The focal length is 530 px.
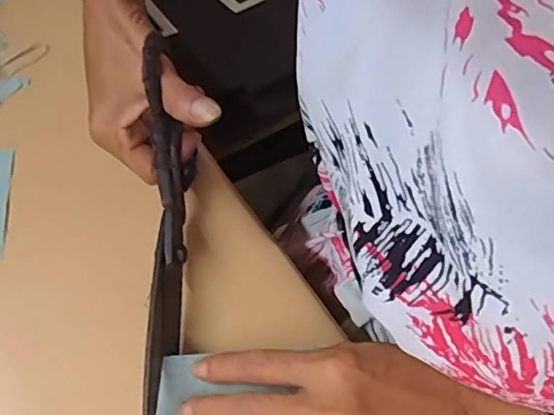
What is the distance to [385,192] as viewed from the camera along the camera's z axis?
0.235 m

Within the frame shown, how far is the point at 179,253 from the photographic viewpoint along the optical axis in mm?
295

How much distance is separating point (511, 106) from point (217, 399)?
17.9cm

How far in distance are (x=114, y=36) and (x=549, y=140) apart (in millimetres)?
227

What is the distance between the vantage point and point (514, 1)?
0.165 metres

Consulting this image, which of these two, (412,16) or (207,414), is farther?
(207,414)

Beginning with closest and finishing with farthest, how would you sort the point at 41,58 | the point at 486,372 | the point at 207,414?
the point at 486,372
the point at 207,414
the point at 41,58

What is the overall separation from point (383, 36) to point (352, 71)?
2.0 centimetres

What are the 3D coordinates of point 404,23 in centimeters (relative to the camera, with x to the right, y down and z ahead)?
(4.6, -6.7, 20.3)

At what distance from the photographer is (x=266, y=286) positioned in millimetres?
313

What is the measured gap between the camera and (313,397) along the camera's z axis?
232 millimetres

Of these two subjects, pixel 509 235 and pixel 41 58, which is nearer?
pixel 509 235

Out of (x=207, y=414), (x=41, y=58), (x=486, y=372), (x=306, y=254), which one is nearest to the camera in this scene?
(x=486, y=372)

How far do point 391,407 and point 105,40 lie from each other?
0.790ft

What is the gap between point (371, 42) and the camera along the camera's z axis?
213 mm

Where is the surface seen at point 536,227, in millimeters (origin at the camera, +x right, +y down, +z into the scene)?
(83, 7, 179)

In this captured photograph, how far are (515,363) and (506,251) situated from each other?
0.052 m

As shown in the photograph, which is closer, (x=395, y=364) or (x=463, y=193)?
(x=463, y=193)

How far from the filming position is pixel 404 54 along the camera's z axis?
0.683 feet

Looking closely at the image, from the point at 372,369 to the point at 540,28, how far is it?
0.484 ft

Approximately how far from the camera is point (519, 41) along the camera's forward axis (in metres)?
0.165

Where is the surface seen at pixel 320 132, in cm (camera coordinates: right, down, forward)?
(2.0, -3.6, 25.9)

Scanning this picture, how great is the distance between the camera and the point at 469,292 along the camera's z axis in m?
0.206
